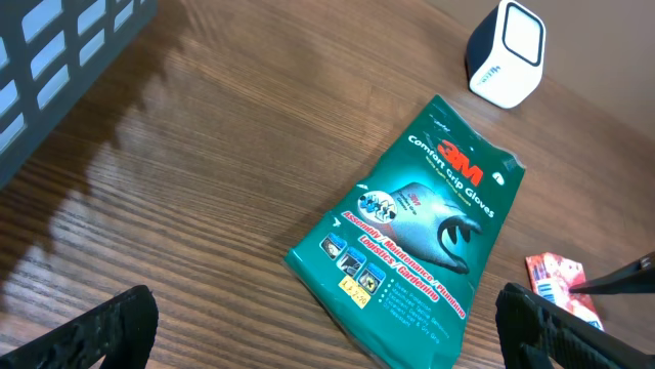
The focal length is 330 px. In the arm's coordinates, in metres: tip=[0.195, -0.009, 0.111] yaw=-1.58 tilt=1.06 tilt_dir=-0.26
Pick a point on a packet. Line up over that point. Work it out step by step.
Packet: at (387, 260)
Spot straight below the gripper: (234, 346)
Gap right in the image ≈ 0.092 m
Gap up in the image ≈ 0.058 m
Image right, in the arm's axes = (cos(yaw), sin(yaw)) = (cos(-1.58), sin(-1.58)) = (-0.009, -1.000)
Image up, in the arm's axes = (-sin(yaw), cos(yaw)) = (1.000, -0.009)
Move = gap right × image right + gap up × image up = 0.092 × (-0.009, -1.000) + 0.058 × (1.000, -0.009) = (0.057, -0.093) m
Target = tip + move = (0.195, -0.009) + (0.057, -0.093) = (0.252, -0.102) m
Distance to move = √(0.057² + (-0.093)²) = 0.109 m
Lined up already (within 0.02 m)? 0.109 ≥ 0.02, so no
